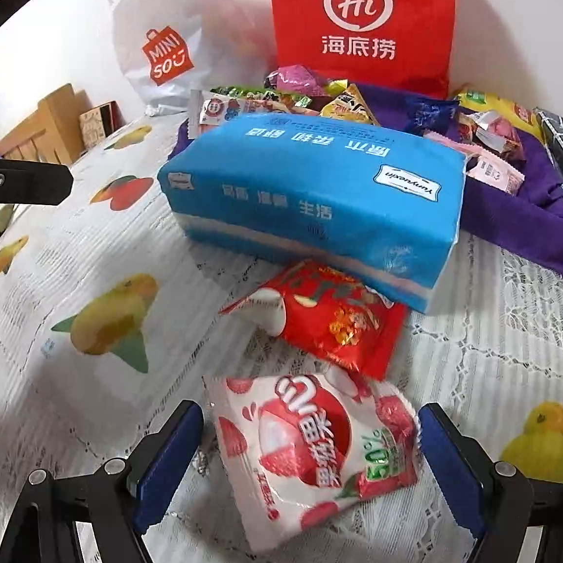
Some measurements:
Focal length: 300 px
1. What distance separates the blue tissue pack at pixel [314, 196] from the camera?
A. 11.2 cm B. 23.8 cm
A
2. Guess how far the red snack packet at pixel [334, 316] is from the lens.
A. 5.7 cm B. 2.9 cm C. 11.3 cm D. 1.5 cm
C
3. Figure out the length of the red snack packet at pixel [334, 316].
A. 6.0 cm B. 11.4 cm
A
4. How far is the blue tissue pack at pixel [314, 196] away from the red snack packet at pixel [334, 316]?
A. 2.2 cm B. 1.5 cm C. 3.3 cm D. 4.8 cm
D
